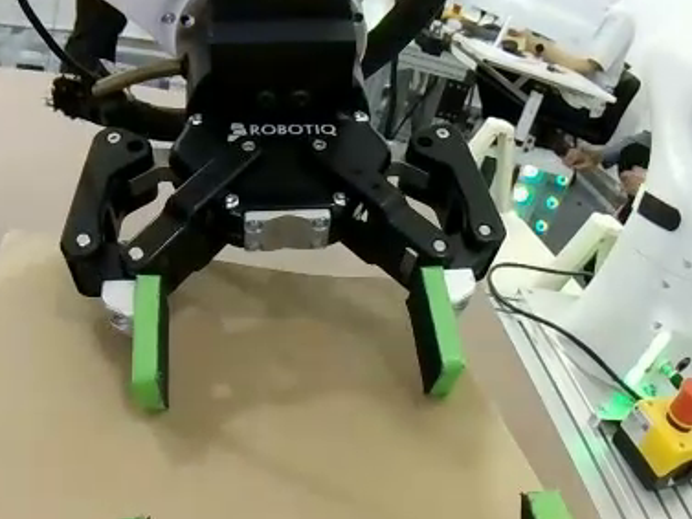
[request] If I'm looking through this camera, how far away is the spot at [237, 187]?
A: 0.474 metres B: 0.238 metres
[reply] B
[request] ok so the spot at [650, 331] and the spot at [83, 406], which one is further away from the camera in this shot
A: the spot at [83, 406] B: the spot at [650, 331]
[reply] B
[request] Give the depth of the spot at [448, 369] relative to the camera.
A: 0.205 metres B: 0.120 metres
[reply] A
